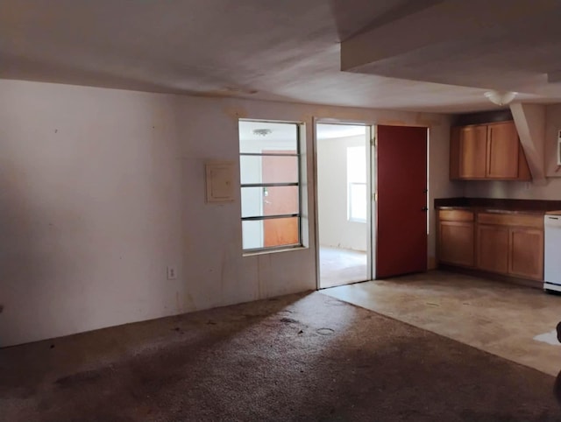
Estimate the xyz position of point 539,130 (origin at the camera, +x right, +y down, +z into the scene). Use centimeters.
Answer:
(303, -95, 523)

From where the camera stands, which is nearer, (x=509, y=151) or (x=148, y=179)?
(x=148, y=179)

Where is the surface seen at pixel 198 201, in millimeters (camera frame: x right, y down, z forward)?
(-806, -90, 4391)

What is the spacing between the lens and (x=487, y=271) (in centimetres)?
559

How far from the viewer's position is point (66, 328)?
3787 millimetres

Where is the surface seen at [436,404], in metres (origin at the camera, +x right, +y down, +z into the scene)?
(0.91, 1.12, 2.58)

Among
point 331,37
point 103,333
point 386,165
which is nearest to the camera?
point 331,37

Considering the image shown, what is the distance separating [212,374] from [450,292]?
3.04 m

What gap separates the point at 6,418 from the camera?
2.53 meters

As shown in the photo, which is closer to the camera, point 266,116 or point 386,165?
point 266,116

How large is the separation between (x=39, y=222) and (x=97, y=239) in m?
0.48

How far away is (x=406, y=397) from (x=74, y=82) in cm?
337

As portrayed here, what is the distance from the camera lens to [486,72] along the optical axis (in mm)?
2871

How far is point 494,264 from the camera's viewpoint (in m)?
5.49

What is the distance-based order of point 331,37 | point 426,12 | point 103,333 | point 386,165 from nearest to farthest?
point 426,12 → point 331,37 → point 103,333 → point 386,165

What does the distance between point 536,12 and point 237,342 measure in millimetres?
2907

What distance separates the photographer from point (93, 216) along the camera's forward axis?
3861 millimetres

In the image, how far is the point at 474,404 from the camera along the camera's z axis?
2.58 m

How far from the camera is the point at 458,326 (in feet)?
12.7

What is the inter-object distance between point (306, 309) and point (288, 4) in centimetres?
306

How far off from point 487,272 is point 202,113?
3974 millimetres

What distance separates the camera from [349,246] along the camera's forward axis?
805cm

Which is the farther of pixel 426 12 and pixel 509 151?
pixel 509 151
